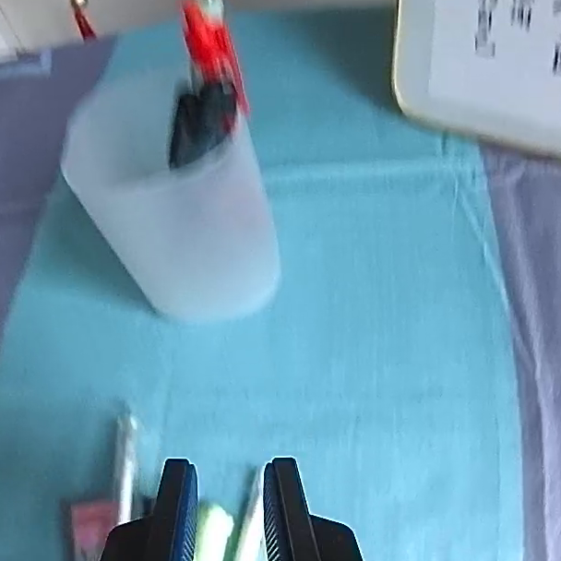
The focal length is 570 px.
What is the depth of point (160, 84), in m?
0.217
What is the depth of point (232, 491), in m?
0.222
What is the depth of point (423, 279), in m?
0.247
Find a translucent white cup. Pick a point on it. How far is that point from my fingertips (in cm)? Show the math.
Where the fingertips would meet: pixel (235, 485), depth ~ 12.9 cm
Translucent white cup: pixel (190, 233), depth ~ 20.6 cm
Ahead = object depth - fingertip depth = 20.6 - 12.9 = 7.7 cm
Right of the fingertips ~ -1.6 cm
Down from the fingertips ~ -7.1 cm
Total distance = sqrt(ahead**2 + right**2 + down**2) = sqrt(7.7**2 + (-1.6)**2 + (-7.1)**2) = 10.6 cm
